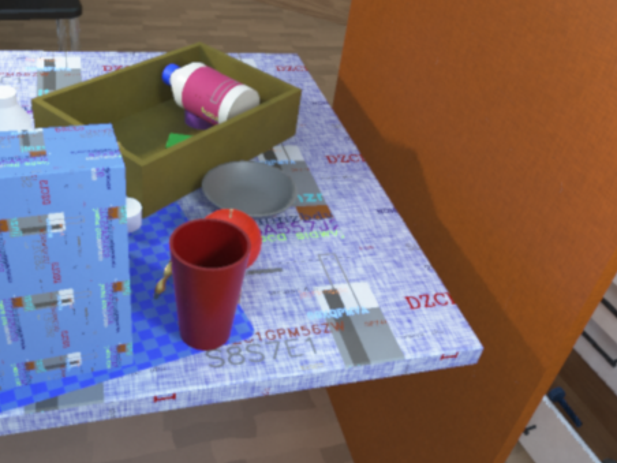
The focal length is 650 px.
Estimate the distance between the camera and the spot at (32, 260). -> 49 cm.
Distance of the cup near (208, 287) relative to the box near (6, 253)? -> 16 cm.
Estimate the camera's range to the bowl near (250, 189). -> 85 cm.
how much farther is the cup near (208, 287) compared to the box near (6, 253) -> 9 cm.
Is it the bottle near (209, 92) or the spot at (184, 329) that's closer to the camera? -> The spot at (184, 329).
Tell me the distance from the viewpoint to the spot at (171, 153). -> 76 cm.
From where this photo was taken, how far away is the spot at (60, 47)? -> 227 cm.
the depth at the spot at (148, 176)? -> 74 cm.
